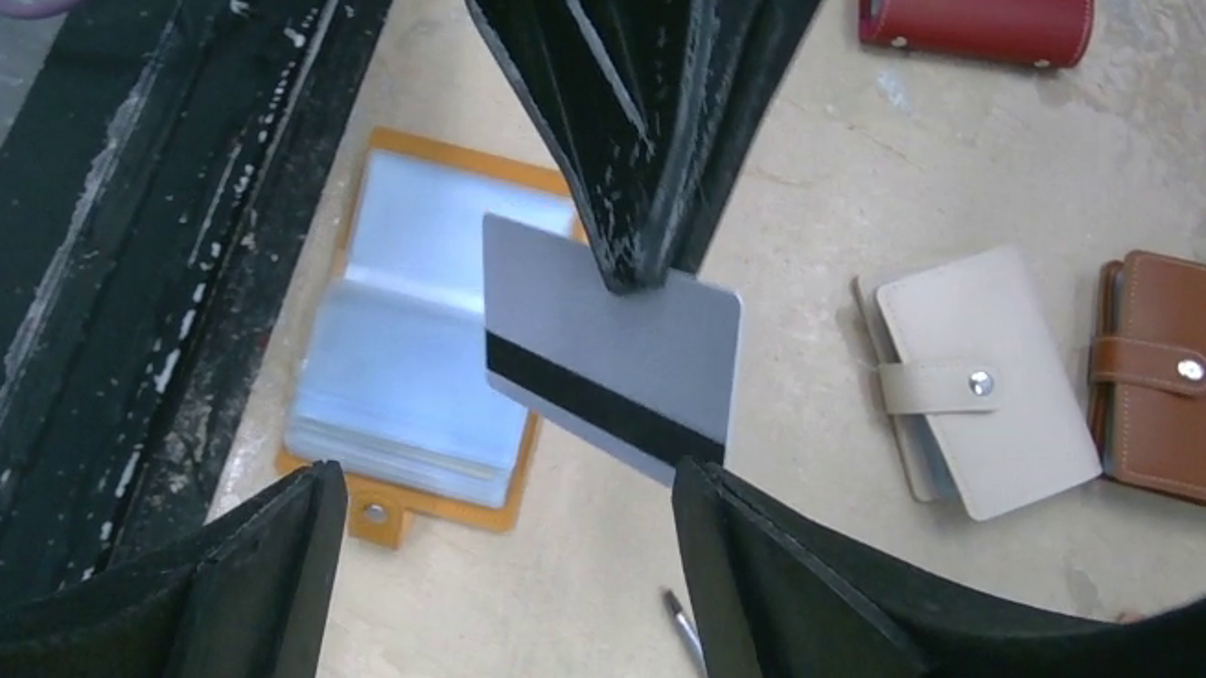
Give your best guess for how wide the card holder at pixel column 997, row 448 is. Reply in plain English.
Somewhere near 7.9 cm.
How far back from the lens is the card holder at pixel column 997, row 448? Reply in plain English.
The camera is 33.1 cm from the card holder at pixel column 997, row 448.
